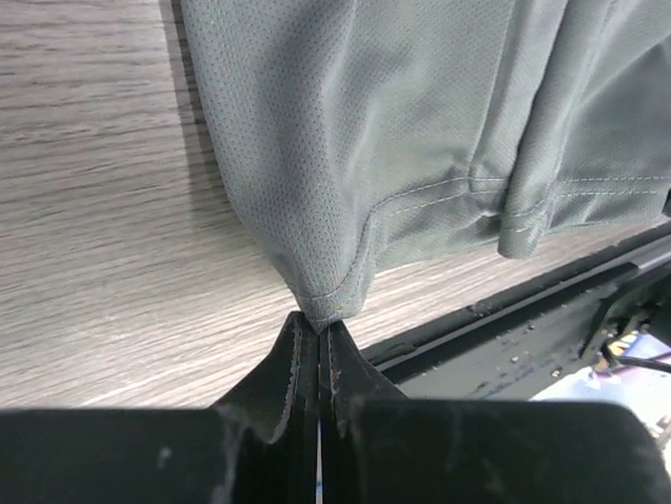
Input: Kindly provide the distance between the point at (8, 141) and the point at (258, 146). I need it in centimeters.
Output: Measured point to point, the point at (8, 141) and the point at (258, 146) are 5.5 centimeters apart.
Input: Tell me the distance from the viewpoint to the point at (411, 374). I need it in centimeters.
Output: The point at (411, 374) has a depth from the camera of 26.8 centimeters.
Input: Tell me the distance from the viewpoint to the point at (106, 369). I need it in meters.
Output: In this image, the depth of the point at (106, 369) is roughly 0.148 meters.
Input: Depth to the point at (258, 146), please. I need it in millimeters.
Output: The camera sees the point at (258, 146) at a depth of 127 millimeters.
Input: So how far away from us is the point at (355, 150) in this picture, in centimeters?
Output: The camera sees the point at (355, 150) at a depth of 14.5 centimeters.
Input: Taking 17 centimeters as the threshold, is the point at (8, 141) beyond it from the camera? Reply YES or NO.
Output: NO
